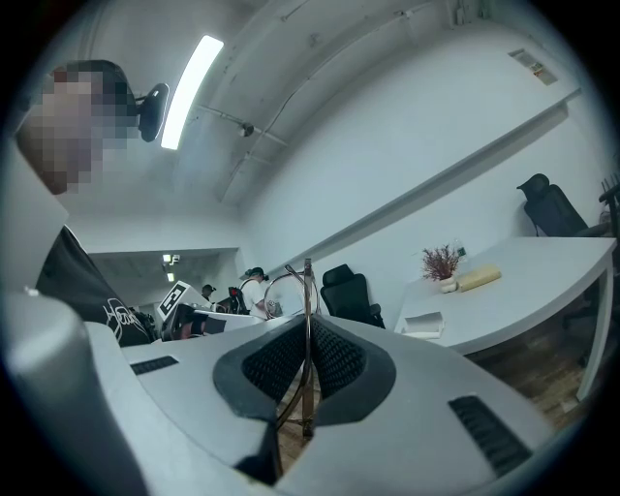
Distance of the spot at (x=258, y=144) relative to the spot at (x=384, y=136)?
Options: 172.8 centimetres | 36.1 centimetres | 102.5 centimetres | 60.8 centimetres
172.8 centimetres
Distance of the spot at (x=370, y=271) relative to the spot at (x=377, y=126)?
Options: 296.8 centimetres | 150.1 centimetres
150.1 centimetres
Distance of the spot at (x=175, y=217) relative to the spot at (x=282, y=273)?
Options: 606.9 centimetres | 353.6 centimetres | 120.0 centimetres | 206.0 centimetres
206.0 centimetres
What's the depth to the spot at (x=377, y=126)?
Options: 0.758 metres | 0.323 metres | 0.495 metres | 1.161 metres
1.161 metres
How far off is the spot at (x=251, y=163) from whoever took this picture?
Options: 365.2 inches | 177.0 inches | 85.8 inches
85.8 inches
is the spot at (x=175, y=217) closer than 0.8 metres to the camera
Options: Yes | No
No
